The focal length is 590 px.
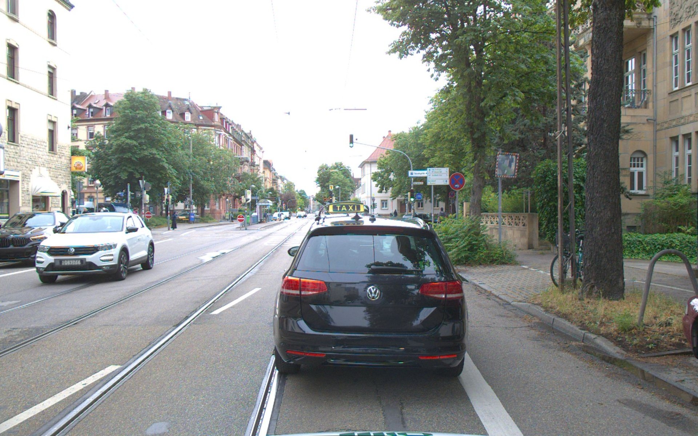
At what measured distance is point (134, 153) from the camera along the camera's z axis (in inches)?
2303

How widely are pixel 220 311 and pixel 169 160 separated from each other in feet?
196

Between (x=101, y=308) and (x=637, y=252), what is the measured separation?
16.7 m

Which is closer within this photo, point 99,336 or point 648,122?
point 99,336

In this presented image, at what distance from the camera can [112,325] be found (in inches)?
313

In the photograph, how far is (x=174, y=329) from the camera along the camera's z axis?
779cm

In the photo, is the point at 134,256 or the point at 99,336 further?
the point at 134,256

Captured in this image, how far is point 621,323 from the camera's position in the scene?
25.4ft

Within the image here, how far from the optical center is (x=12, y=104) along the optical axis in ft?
111

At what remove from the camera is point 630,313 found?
7747 mm

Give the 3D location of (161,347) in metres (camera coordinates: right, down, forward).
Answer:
(-2.21, 1.45, 6.73)

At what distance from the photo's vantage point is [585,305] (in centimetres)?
895

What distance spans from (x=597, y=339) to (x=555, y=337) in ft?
1.73

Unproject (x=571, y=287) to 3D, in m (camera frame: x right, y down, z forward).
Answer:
(3.59, 1.16, 9.70)

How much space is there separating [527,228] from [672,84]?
839 cm

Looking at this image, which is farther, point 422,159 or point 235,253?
point 422,159

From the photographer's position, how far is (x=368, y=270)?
475cm

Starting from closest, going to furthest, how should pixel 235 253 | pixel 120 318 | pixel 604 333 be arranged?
pixel 604 333, pixel 120 318, pixel 235 253

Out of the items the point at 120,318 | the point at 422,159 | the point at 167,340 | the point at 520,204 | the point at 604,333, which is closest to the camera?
the point at 167,340

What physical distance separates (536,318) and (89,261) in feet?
31.4

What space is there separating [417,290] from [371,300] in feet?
1.30

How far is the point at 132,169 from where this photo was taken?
57.4 m

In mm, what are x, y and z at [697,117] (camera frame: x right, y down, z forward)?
(13140, -3551, 22479)
